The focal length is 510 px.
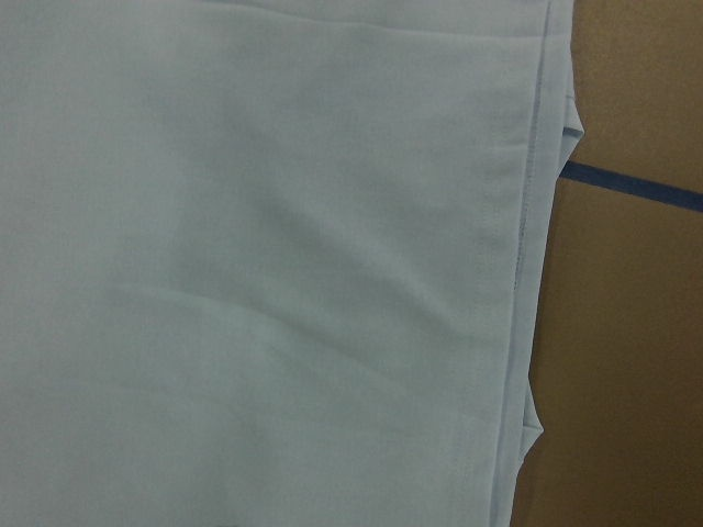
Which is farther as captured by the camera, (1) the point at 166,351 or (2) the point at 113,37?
(2) the point at 113,37

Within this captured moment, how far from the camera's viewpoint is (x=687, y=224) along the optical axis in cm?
26.9

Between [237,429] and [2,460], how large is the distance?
13.5cm

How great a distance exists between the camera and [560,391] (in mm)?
265

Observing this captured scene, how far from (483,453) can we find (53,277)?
0.841ft

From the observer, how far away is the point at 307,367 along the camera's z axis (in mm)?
273

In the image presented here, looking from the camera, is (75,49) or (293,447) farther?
(75,49)

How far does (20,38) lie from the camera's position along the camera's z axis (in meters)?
0.30

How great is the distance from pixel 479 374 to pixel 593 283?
7.8 centimetres

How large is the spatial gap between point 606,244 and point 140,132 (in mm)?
268

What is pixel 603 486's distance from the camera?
0.849 ft

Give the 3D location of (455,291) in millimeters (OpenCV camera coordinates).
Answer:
(55, 16, 272)

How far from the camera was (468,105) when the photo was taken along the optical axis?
0.930 ft

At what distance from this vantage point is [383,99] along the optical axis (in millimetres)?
288

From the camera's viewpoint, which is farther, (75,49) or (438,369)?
(75,49)

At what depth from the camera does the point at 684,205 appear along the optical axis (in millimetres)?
270

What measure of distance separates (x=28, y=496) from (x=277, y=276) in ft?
0.60

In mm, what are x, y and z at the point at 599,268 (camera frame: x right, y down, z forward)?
(131, 3, 270)

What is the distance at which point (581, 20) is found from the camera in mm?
287

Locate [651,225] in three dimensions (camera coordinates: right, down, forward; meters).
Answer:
(0.159, -0.019, 0.270)

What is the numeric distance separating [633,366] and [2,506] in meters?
0.35
